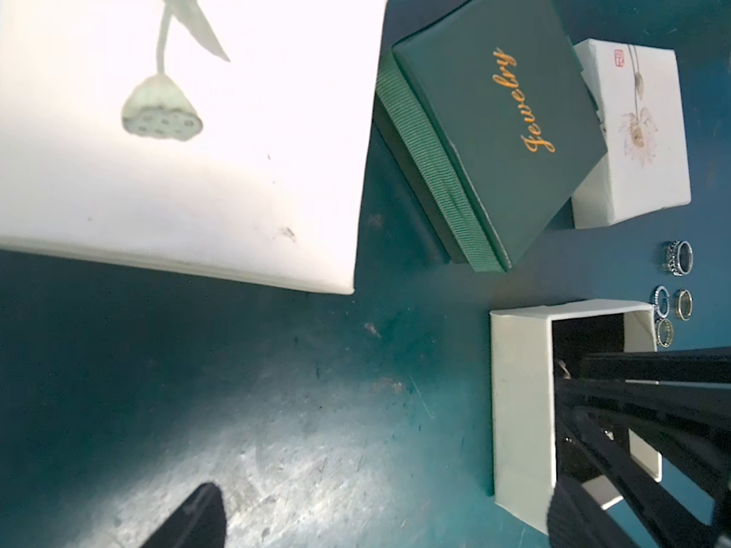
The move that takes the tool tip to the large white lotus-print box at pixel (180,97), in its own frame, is 4.8cm to the left, 7.0cm up and 3.9cm forward.
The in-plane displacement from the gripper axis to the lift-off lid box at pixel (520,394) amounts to 5.6cm to the right and 5.3cm down.
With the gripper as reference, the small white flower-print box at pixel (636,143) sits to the right.
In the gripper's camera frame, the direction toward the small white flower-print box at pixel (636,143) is up.
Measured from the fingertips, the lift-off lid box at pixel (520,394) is 10.6cm away.
